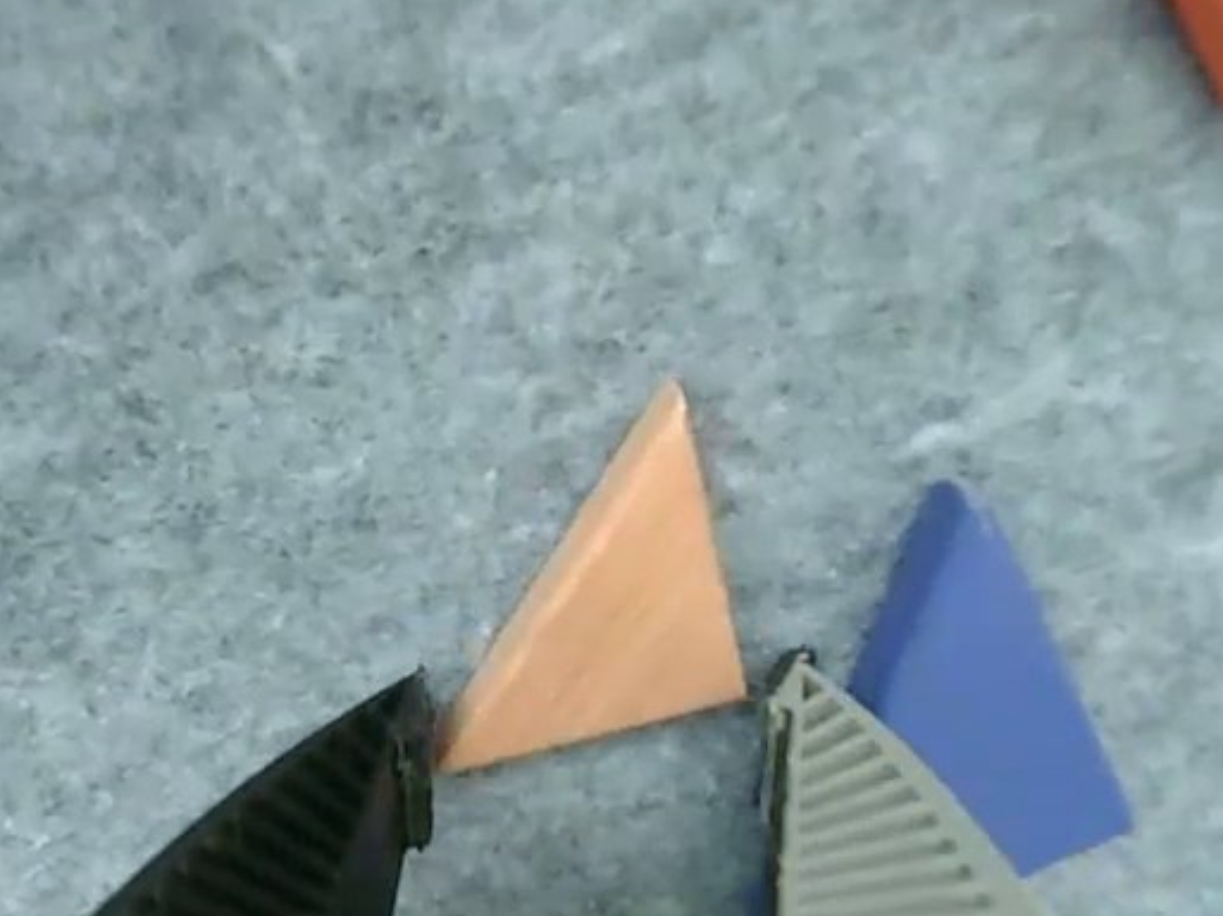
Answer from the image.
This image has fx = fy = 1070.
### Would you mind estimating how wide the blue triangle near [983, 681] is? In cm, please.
1.7 centimetres

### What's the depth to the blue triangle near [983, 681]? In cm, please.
10.3 centimetres

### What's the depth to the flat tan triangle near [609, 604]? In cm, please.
10.6 centimetres

